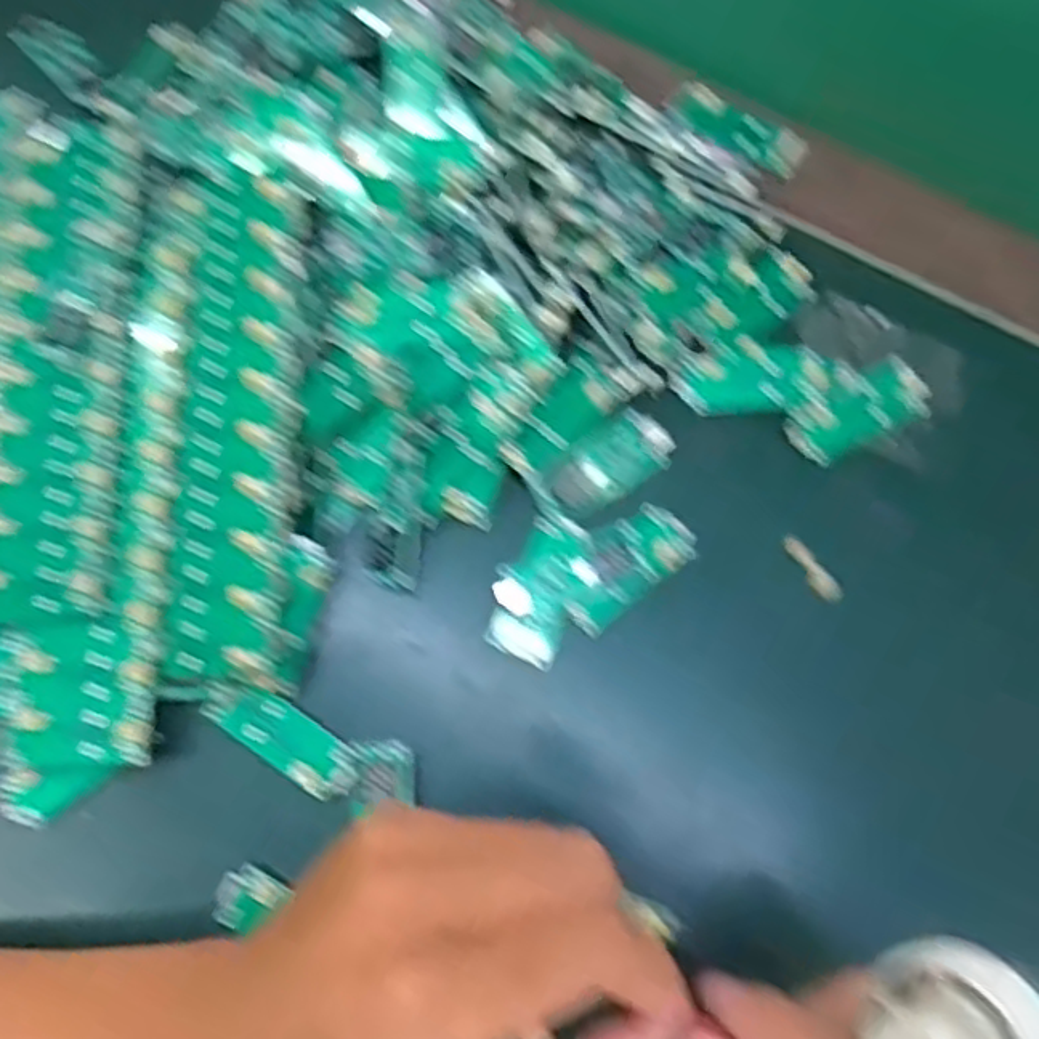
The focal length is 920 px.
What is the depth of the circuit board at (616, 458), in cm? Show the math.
Endpoints: (541, 506), (658, 422)
True size ~ 5.1 cm
Apparent size = sqrt((658 - 541)**2 + (506 - 422)**2) = 144 px
Depth = focal length * true size / apparent size = 920 * 5.1 / 144 = 32.6 cm
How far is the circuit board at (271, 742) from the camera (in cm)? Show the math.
Endpoints: (212, 691), (349, 791)
True size ~ 5.6 cm
Apparent size = sqrt((349 - 212)**2 + (791 - 691)**2) = 170 px
Depth = focal length * true size / apparent size = 920 * 5.6 / 170 = 30.3 cm
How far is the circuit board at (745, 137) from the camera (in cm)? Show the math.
Endpoints: (673, 97), (800, 163)
True size ~ 5.8 cm
Apparent size = sqrt((800 - 673)**2 + (163 - 97)**2) = 143 px
Depth = focal length * true size / apparent size = 920 * 5.8 / 143 = 37.3 cm
